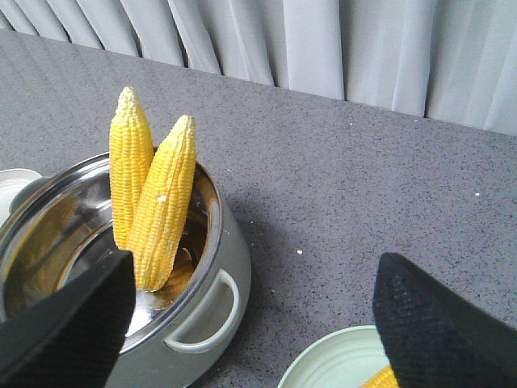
Does the pot seen at (58, 232) appear to the left or to the right of the white plate seen at (347, 357) in the frame?
A: right
B: left
B: left
Would the corn cob be too wide for fingers opened to 0.8 inches?
A: No
B: Yes
B: Yes
The white plate seen at (347, 357) is where the corn cob has to end up. Which way does it move, left or right?
A: right
B: left
A: right
Which vertical direction in the frame gets the corn cob over to the white plate seen at (347, 357)?
A: down
B: up
A: down
In the picture, does the path from the pot seen at (58, 232) to the white plate seen at (347, 357) go down or up?
A: down
B: up
A: down
